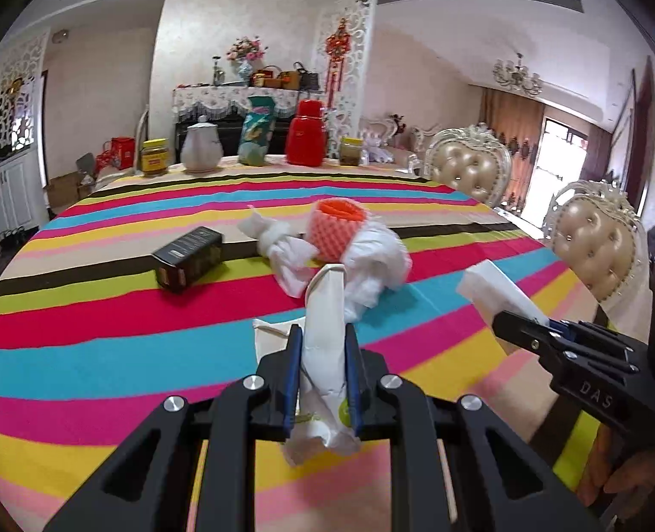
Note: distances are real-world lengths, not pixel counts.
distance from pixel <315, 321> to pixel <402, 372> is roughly 139 mm
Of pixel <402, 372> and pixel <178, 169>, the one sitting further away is pixel <178, 169>.
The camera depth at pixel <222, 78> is 2006 mm.
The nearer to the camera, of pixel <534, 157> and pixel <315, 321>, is pixel <315, 321>.
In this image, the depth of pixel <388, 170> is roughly 1009 mm.
